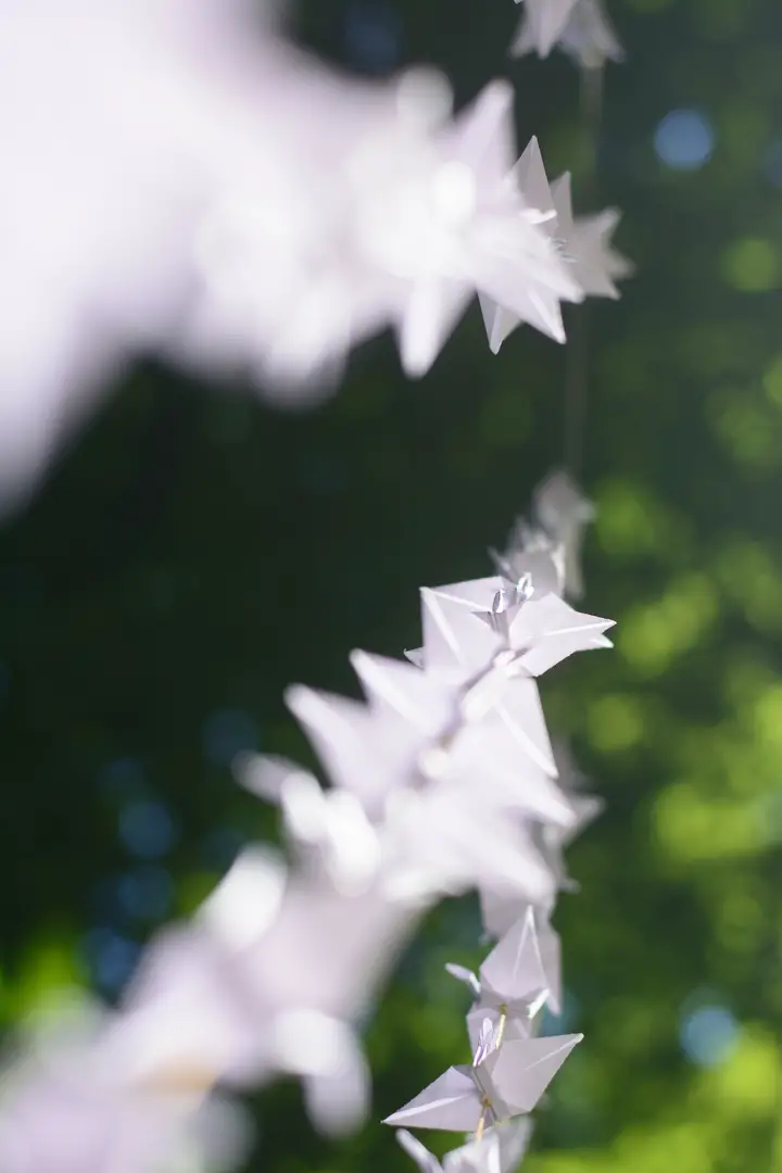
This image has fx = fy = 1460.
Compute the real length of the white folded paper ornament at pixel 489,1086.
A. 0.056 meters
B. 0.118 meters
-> A.
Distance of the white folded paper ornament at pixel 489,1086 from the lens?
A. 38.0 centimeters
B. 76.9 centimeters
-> A.
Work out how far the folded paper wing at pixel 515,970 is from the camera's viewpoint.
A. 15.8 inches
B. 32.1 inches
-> A.
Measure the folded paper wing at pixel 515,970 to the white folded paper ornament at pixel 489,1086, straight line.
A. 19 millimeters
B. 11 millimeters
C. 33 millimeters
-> C.
